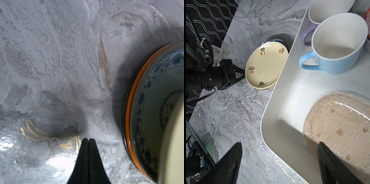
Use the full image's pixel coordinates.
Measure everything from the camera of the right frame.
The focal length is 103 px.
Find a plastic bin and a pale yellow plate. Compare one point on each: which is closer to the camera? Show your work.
Plastic bin: pixel (280, 98), depth ~ 27.6 cm
Pale yellow plate: pixel (266, 65), depth ~ 36.4 cm
Comparison: 27.6 < 36.4
Closer: plastic bin
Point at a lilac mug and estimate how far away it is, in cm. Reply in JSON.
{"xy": [306, 32], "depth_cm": 24.2}
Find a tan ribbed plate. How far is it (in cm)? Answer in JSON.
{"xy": [348, 125], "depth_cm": 22.2}
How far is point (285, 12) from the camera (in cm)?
39.4
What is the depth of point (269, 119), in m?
0.266
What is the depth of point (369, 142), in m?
0.201
